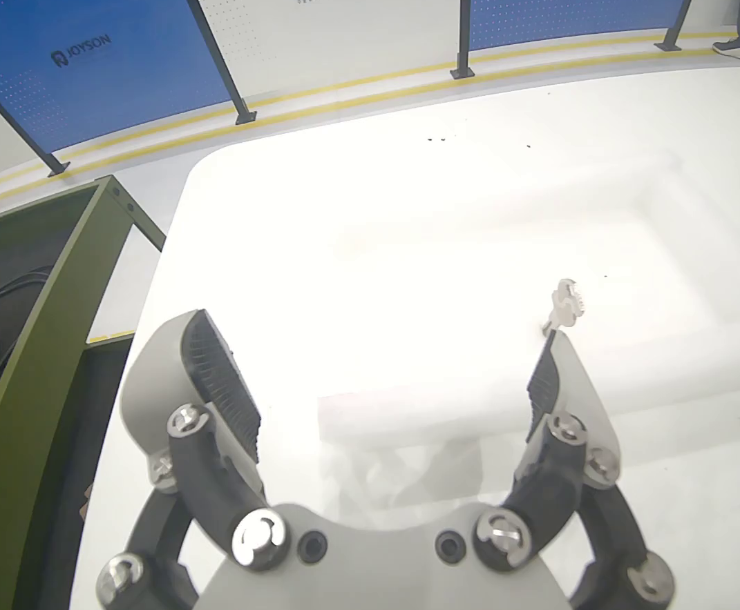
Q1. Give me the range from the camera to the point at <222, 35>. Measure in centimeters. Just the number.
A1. 188

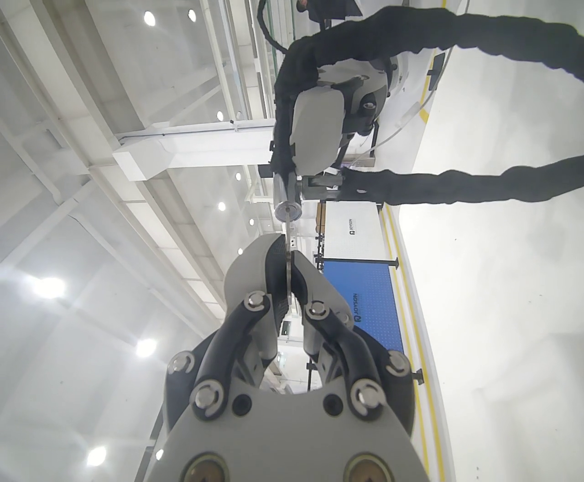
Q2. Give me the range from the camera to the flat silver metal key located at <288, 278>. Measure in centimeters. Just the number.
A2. 11

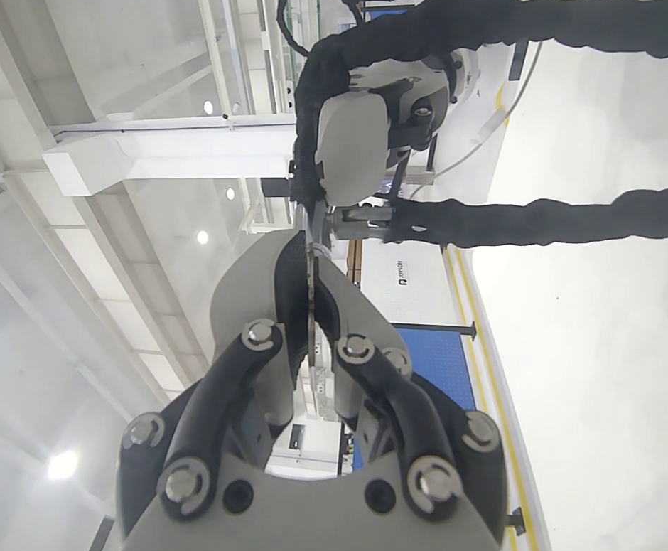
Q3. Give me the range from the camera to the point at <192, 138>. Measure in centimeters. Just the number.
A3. 426

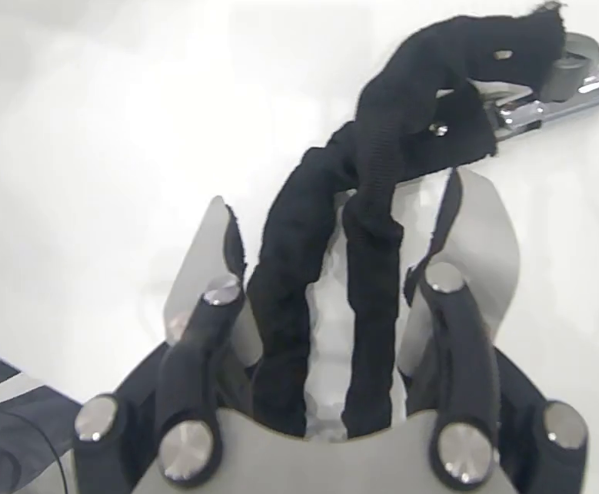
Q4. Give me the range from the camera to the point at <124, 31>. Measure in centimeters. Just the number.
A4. 18

